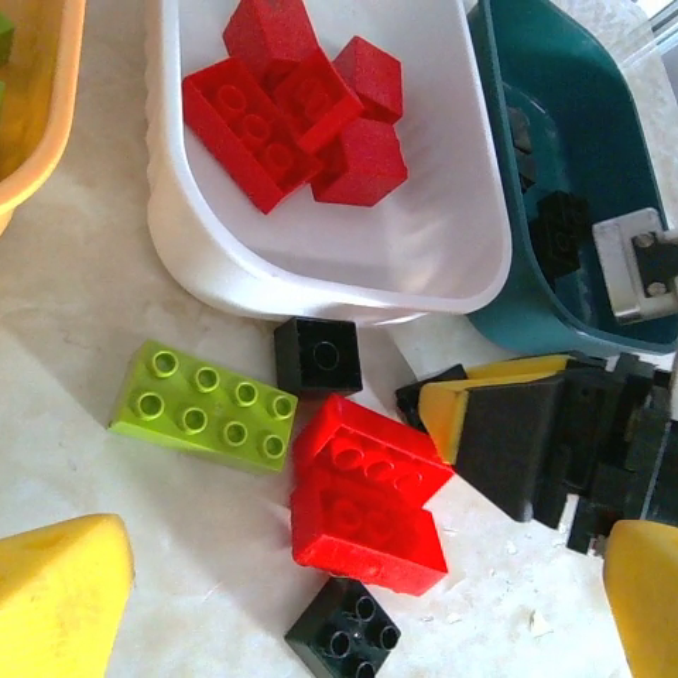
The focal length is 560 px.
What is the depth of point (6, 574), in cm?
7.0
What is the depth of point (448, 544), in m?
0.275
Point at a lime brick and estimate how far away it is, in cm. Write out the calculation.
Pixel: (182, 403)
Endpoints: (124, 383), (290, 435)
Apparent span = sqrt((290 - 124)^2 + (435 - 383)^2) = 174 px
True span: about 6.4 cm
Distance from the camera = focal length * true span / apparent span = 560 * 6.4 / 174 = 20.6 cm
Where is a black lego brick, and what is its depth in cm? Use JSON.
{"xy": [342, 636], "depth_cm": 20.8}
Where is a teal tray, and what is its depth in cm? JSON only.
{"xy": [544, 67], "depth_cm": 41.0}
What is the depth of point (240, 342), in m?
0.240
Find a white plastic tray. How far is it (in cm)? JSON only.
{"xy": [427, 250], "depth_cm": 29.7}
